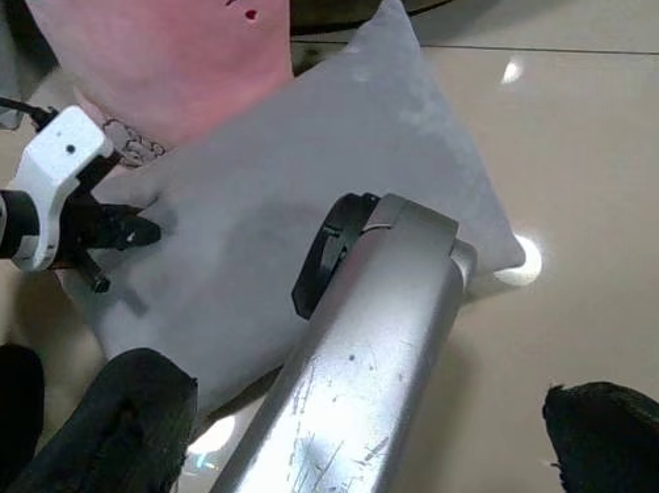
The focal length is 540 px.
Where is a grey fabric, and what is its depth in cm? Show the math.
Location: (364, 122)
Opposite edges: (88, 318), (460, 127)
Apparent span = √((460 - 88)² + (318 - 127)²) = 418 px
Actual span ≈ 39.9 cm
Depth = focal length × actual span / apparent span = 540 × 39.9 / 418 = 51.5 cm
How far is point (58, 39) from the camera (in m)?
0.434
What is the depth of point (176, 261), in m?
0.480
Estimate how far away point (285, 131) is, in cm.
51.1
